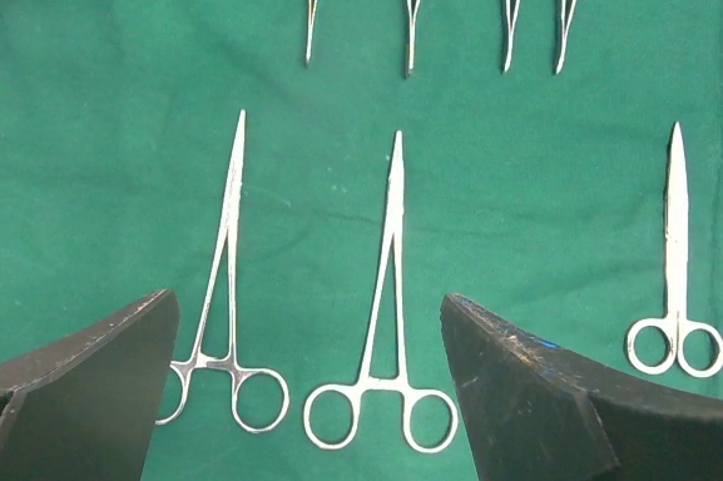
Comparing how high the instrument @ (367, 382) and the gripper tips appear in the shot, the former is lower.
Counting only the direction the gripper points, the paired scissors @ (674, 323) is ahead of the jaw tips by 5.2 centimeters.
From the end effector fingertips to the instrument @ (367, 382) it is 10.9 centimeters.
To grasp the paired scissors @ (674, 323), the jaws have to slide right.
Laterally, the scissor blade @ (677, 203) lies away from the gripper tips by 19.8 centimeters right.
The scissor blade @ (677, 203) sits 26.2 centimeters from the camera.
